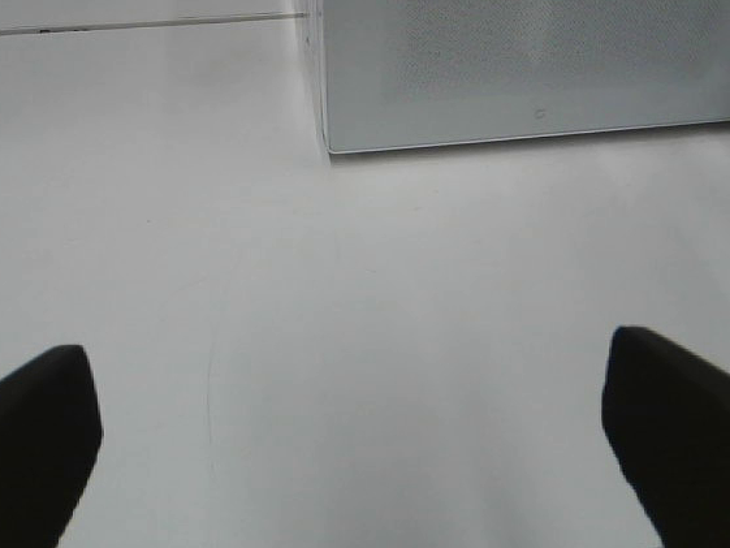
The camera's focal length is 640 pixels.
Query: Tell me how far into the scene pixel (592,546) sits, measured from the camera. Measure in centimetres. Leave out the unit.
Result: 35.2
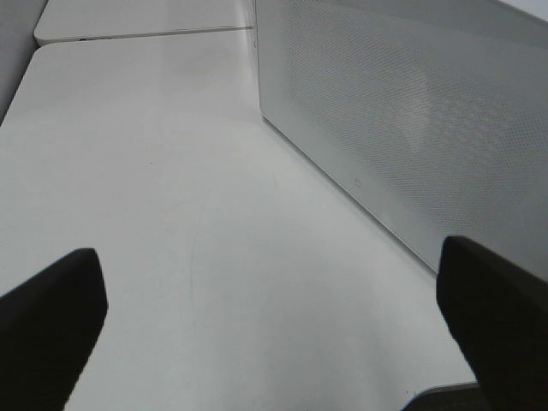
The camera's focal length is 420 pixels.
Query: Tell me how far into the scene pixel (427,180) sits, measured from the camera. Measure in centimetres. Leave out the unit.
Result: 34.6
